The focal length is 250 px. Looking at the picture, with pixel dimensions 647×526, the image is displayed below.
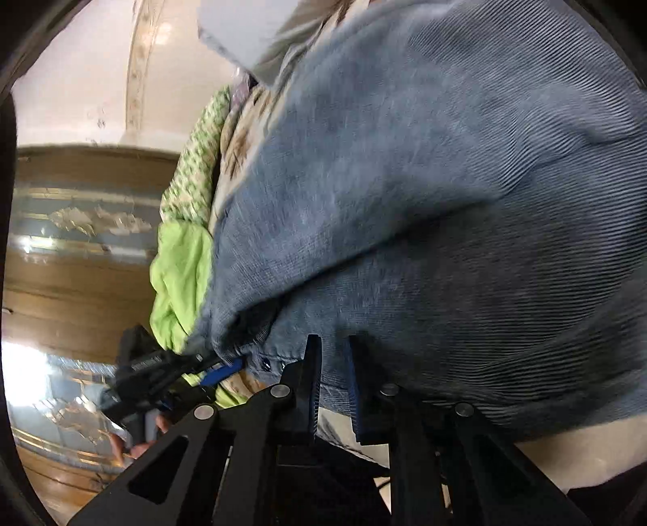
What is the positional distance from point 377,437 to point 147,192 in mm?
1220

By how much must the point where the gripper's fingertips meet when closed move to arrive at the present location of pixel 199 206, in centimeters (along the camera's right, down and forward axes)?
(-36.5, -23.9, 49.8)

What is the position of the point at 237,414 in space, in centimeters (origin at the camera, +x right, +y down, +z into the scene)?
(-2.8, 4.3, 6.6)

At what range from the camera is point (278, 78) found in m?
0.353

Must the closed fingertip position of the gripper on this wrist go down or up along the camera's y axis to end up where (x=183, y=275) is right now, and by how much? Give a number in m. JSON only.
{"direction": "up", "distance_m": 0.039}

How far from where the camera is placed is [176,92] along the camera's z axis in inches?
26.20

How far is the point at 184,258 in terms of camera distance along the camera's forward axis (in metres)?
0.562

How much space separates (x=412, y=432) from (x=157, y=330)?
73.6 centimetres

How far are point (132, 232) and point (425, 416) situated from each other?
116.4 centimetres

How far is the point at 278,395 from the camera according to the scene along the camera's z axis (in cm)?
7.3

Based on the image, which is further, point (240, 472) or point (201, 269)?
point (201, 269)

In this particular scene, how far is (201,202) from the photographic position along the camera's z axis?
0.626 meters

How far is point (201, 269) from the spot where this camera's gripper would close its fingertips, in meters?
0.528

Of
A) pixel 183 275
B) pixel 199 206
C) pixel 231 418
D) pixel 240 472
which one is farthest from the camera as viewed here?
pixel 199 206

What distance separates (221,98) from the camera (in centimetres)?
57.2

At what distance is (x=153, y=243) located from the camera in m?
0.869

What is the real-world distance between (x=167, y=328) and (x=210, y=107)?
67.1 centimetres

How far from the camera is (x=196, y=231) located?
24.21 inches

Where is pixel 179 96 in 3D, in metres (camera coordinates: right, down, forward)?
(-0.611, -0.744, 0.688)

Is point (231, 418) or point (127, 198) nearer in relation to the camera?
point (231, 418)

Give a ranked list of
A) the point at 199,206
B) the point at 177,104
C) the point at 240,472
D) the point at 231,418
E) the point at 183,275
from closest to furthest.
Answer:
1. the point at 240,472
2. the point at 231,418
3. the point at 183,275
4. the point at 199,206
5. the point at 177,104

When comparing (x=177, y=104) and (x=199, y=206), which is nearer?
(x=199, y=206)

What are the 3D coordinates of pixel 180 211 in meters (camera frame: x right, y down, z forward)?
(-0.443, -0.198, 0.641)

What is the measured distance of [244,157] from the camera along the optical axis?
1.548 feet

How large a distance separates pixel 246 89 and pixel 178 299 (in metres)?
0.599

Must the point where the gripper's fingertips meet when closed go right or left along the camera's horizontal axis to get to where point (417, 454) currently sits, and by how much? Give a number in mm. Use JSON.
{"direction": "right", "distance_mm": 21}

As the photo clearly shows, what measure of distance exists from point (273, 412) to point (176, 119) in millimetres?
1241
